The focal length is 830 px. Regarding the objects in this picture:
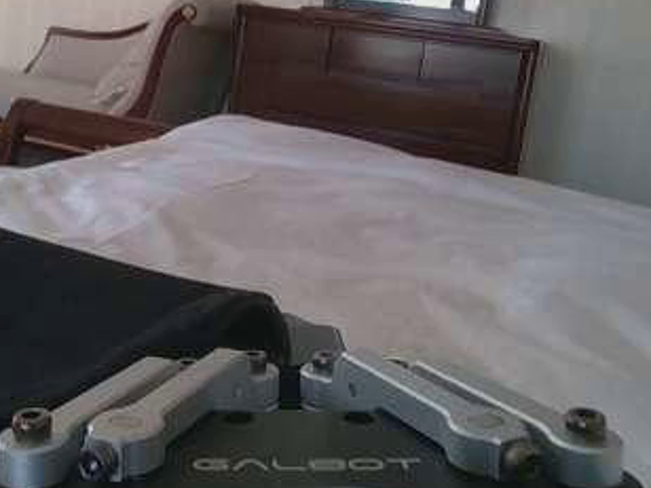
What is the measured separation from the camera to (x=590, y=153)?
3465 mm

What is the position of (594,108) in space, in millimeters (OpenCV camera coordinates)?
(1077, -553, 3423)

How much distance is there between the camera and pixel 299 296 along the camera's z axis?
76.1 centimetres

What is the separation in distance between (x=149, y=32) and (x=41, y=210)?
2518 mm

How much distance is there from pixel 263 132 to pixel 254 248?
724mm

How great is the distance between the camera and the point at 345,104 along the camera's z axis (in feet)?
10.472

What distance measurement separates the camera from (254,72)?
326.6 centimetres

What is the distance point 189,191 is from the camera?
1032 mm

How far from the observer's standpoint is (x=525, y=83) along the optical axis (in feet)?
9.861

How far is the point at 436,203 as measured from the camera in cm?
117.0

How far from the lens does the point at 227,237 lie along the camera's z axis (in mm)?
900

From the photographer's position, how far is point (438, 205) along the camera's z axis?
1.159 m

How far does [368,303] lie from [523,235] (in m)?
0.386

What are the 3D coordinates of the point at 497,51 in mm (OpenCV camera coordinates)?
(615, -697, 3004)

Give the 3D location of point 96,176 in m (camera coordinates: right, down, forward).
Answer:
(-0.315, -0.092, 1.109)
